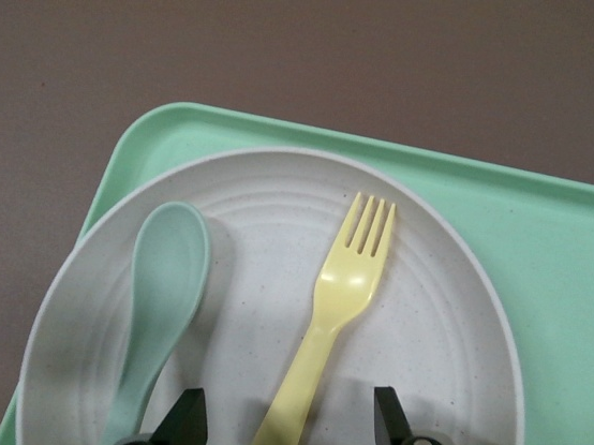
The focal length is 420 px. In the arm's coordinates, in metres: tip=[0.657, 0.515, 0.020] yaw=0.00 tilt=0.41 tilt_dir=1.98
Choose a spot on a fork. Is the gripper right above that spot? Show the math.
Fork: pixel (342, 295)
Spot straight below the gripper: (291, 409)
Offset right in the image ~ 0.022 m
Offset up in the image ~ 0.045 m
Image right, in the arm's axes = (cos(yaw), sin(yaw)) = (cos(0.00), sin(0.00)) = (1.000, 0.000)
Image up, in the arm's axes = (-sin(yaw), cos(yaw)) = (0.000, 1.000)
Move = offset right * image right + offset up * image up = 0.022 * (1.000, 0.000) + 0.045 * (0.000, 1.000) = (0.022, 0.045) m
Goal = tip + move = (0.657, 0.515) + (0.022, 0.045) = (0.679, 0.560) m
Distance to move = sqrt(0.022**2 + 0.045**2) = 0.050 m
Lined up (within 0.02 m)? 0.050 >= 0.02, so no
